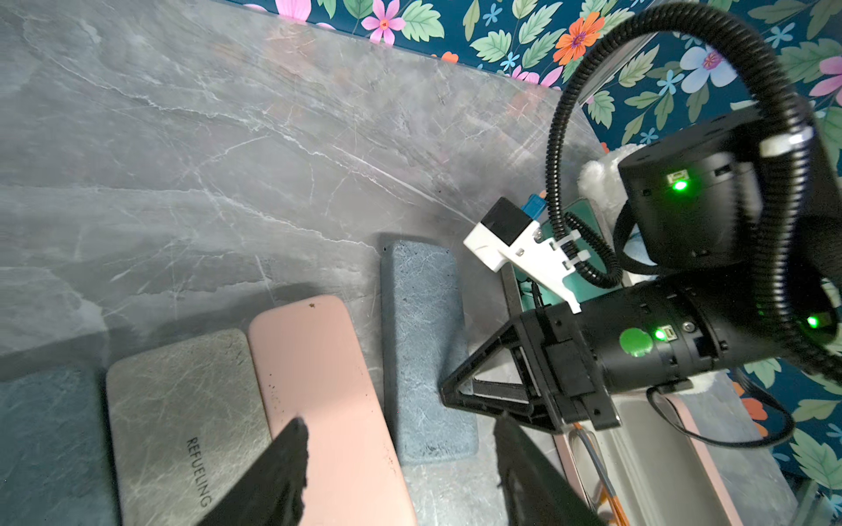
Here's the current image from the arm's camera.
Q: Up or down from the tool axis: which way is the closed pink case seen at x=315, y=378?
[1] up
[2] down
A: 2
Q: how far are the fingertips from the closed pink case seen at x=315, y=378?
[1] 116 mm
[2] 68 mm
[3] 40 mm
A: 1
